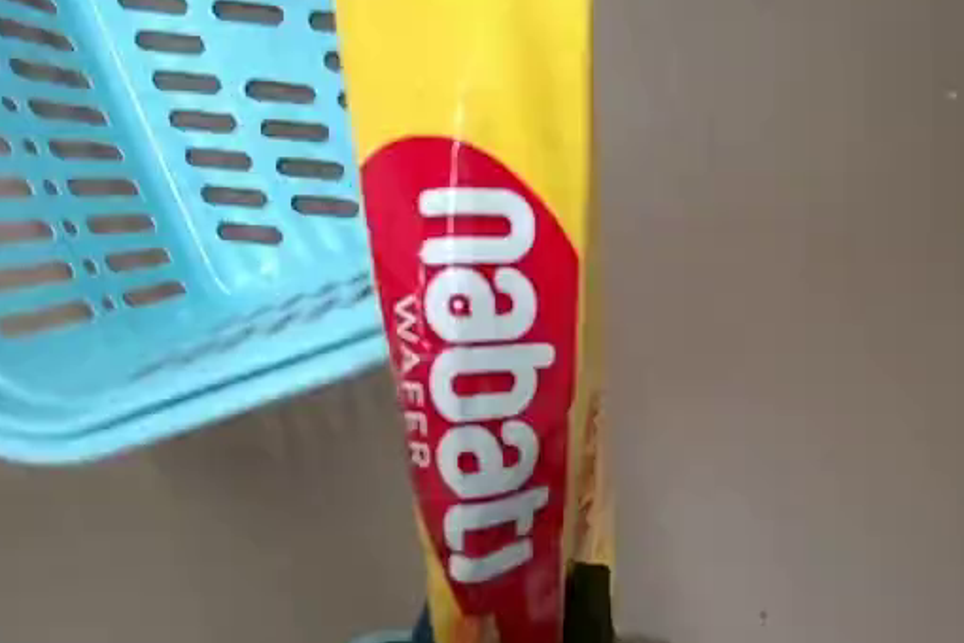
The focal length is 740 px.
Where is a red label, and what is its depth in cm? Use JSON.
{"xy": [473, 258], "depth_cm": 8.2}
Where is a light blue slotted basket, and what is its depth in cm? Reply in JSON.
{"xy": [167, 254], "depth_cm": 40.1}
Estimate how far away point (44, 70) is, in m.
0.353
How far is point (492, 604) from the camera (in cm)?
10.2
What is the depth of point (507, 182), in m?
0.081
